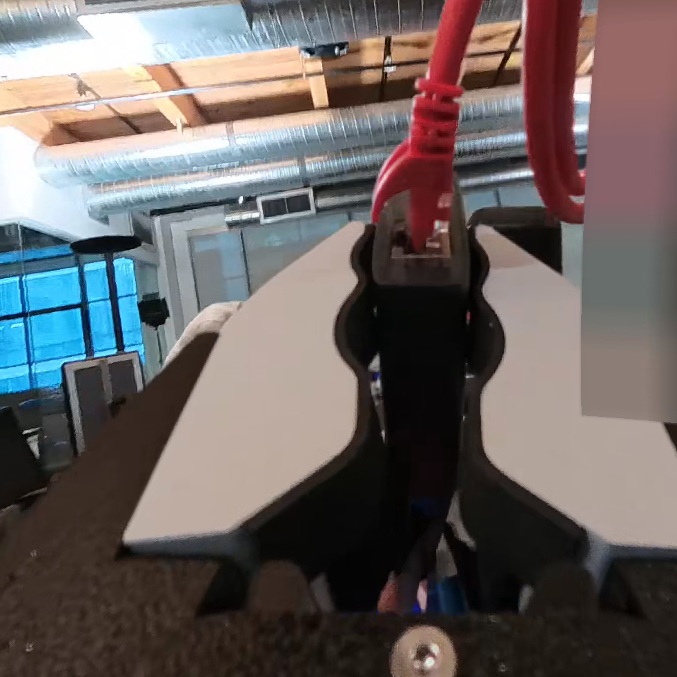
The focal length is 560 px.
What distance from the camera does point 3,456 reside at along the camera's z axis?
235.8cm

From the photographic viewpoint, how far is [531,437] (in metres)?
0.07

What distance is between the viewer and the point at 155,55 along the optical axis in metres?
2.84

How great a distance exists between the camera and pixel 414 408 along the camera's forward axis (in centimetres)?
11.7

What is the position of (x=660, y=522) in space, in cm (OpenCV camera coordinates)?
(3.8, 2.1, 6.3)

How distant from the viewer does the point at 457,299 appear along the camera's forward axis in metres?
0.10

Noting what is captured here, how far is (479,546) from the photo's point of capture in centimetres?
7.9

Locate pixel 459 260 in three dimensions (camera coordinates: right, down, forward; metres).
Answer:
(0.024, -0.015, 0.103)

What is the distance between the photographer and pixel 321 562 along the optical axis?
3.08 inches

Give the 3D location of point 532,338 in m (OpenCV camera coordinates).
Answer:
(0.033, 0.000, 0.089)

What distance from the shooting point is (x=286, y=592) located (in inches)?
2.45

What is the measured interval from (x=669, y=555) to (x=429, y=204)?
0.07 meters

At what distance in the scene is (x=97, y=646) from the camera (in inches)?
2.42
